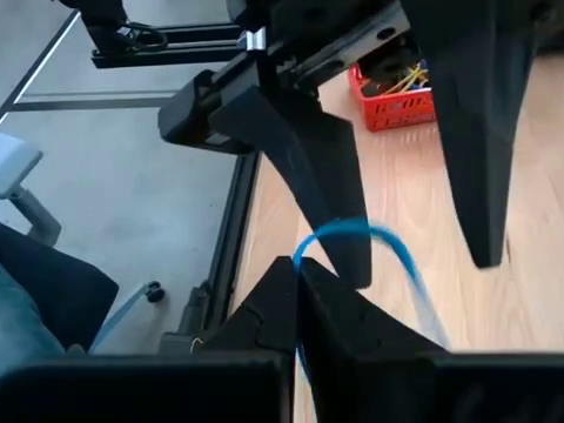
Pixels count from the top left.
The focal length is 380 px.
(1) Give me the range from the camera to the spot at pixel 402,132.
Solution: The depth is 431 millimeters.
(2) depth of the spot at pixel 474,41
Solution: Around 95 millimeters.
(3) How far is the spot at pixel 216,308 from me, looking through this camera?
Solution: The depth is 335 millimeters.
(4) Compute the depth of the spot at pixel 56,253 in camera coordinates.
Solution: Depth: 758 millimeters.
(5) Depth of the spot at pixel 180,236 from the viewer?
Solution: Maybe 1383 millimeters.
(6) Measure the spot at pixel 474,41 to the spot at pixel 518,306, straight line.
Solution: It's about 282 millimeters.
